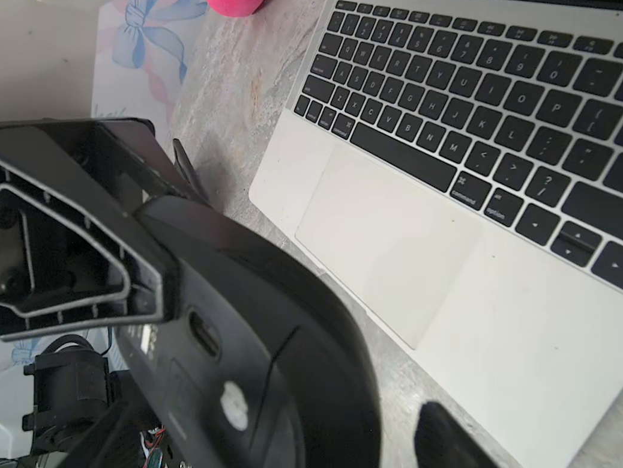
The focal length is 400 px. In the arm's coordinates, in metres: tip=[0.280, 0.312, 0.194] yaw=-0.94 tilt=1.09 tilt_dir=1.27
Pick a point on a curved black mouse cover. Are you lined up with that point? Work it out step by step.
Curved black mouse cover: pixel (252, 372)
Going straight down, the gripper lands at: (283, 424)
Offset right in the picture ≈ 0.005 m (measured in the arm's xy plane; from this camera angle, the point appears left of the landing spot)
Offset up in the picture ≈ 0.011 m
Picture right, in the arm's axes = (cos(yaw), sin(yaw)) = (cos(-0.94), sin(-0.94)) = (0.590, -0.808)
Picture up, in the arm's axes = (-sin(yaw), cos(yaw)) = (0.808, 0.590)
Move = offset right × picture right + offset up × picture up = 0.005 × (0.590, -0.808) + 0.011 × (0.808, 0.590) = (0.012, 0.002) m
New position = tip + move = (0.280, 0.312) + (0.012, 0.002) = (0.292, 0.314) m
Distance to move = √(0.012² + 0.002²) = 0.012 m
Lined up (within 0.02 m)? 0.012 < 0.02, so yes
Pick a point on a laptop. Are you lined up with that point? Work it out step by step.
Laptop: pixel (584, 42)
Going straight down, the gripper lands at: (283, 424)
Offset right in the picture ≈ 0.051 m
Offset up in the picture ≈ 0.160 m
Picture right, in the arm's axes = (cos(yaw), sin(yaw)) = (cos(-0.94), sin(-0.94)) = (0.590, -0.808)
Picture up, in the arm's axes = (-sin(yaw), cos(yaw)) = (0.808, 0.590)
Move = offset right × picture right + offset up × picture up = 0.051 × (0.590, -0.808) + 0.160 × (0.808, 0.590) = (0.159, 0.053) m
New position = tip + move = (0.280, 0.312) + (0.159, 0.053) = (0.439, 0.365) m
Distance to move = √(0.159² + 0.053²) = 0.168 m
Lined up (within 0.02 m)? 0.168 ≥ 0.02, so no
